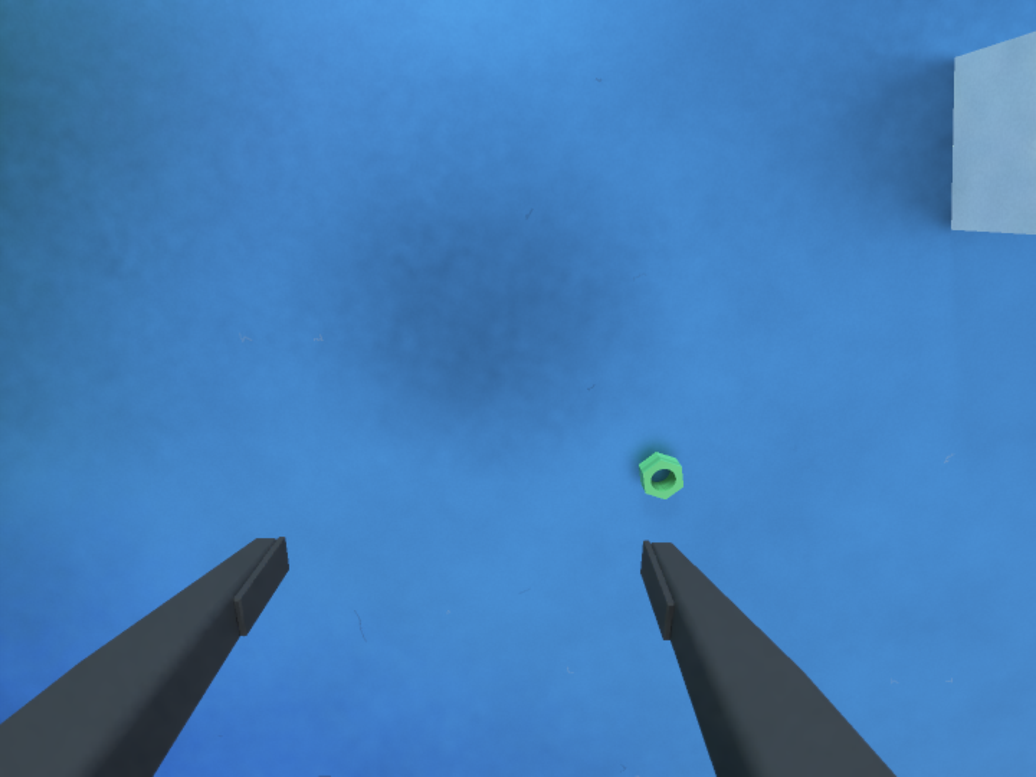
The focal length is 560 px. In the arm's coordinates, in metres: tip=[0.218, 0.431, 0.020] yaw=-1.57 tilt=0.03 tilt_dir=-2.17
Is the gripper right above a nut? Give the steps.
Nut: pixel (666, 484)
Going straight down, the gripper lands at: (480, 419)
Offset right in the picture ~ 0.063 m
Offset up in the picture ~ -0.022 m
Picture right, in the arm's axes = (cos(yaw), sin(yaw)) = (cos(-1.57), sin(-1.57)) = (0.001, -1.000)
Picture up, in the arm's axes = (-sin(yaw), cos(yaw)) = (1.000, 0.001)
Move = offset right * picture right + offset up * picture up = 0.063 * (0.001, -1.000) + (-0.022) * (1.000, 0.001) = (-0.022, -0.063) m
Goal = tip + move = (0.218, 0.431) + (-0.022, -0.063) = (0.196, 0.368) m
Distance to move = sqrt((-0.022)**2 + (-0.063)**2) = 0.067 m
Lined up (within 0.02 m)? 0.067 >= 0.02, so no
